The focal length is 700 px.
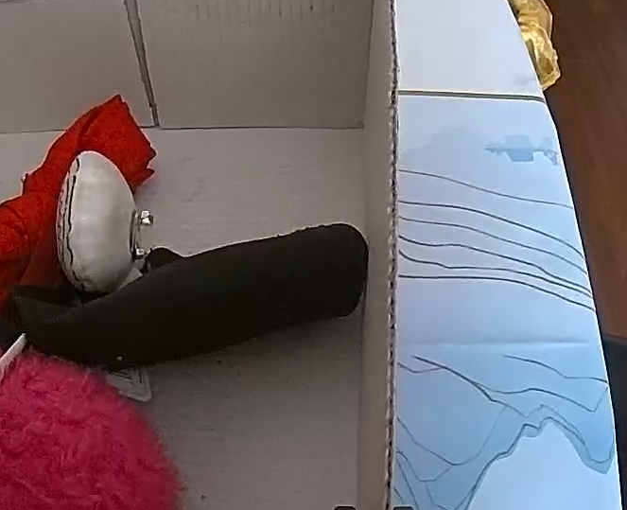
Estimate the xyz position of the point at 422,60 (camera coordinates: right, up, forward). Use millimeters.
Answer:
(56, 105, 365)

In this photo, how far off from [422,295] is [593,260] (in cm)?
102.5

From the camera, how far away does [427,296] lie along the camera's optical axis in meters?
0.274

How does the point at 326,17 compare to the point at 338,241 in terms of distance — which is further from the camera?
the point at 326,17

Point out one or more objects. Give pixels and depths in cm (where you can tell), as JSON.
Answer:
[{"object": "long black soft toy", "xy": [227, 298], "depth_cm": 22.6}, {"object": "metal ring", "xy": [95, 227]}, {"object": "crumpled red cloth", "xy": [0, 237], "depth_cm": 23.7}]

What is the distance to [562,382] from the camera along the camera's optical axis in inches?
9.82

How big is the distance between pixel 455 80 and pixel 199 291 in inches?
7.75

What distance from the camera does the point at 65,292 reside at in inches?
9.58

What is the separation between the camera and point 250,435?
0.239m

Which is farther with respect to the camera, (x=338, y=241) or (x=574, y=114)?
(x=574, y=114)

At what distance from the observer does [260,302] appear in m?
0.227

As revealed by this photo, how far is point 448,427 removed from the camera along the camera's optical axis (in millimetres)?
240

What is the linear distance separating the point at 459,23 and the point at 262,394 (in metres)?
0.251

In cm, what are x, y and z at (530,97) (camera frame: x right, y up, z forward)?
(10.9, 8.3, 34.7)

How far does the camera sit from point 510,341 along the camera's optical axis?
0.855 feet

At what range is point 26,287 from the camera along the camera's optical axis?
0.238m

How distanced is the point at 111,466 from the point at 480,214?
0.626 feet

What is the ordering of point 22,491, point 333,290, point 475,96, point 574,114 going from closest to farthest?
point 22,491 → point 333,290 → point 475,96 → point 574,114
